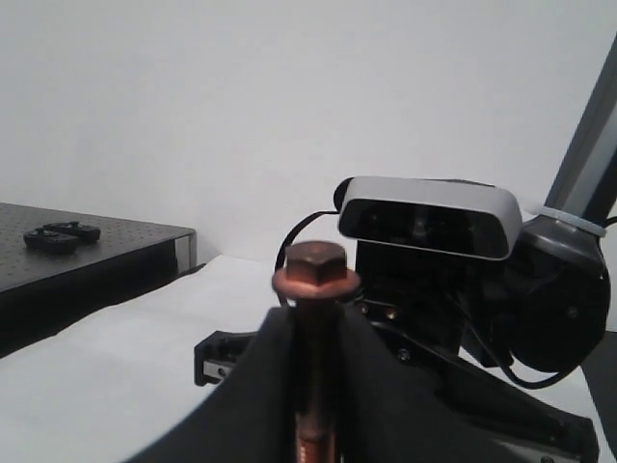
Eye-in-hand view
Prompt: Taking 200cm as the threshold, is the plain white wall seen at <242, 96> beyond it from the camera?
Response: No

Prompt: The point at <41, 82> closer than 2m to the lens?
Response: Yes

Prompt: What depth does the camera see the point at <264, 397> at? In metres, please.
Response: About 0.076m

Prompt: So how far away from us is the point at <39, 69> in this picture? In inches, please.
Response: About 38.5in

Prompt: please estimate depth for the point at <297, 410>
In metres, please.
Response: About 0.108m

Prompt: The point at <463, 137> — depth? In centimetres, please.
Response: About 72.0cm

